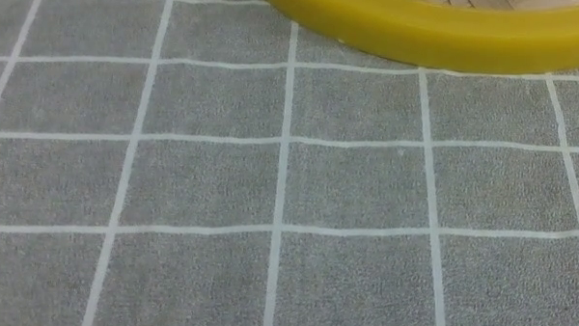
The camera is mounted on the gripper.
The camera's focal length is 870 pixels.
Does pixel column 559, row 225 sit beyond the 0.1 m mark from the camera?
Yes.
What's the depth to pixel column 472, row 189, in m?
0.265
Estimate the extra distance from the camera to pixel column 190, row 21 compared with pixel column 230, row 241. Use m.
0.074
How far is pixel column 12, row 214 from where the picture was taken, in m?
0.260
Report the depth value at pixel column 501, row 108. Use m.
0.292
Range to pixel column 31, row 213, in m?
0.260
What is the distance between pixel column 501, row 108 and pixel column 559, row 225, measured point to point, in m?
0.054
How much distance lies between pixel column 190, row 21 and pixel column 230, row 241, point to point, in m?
0.106
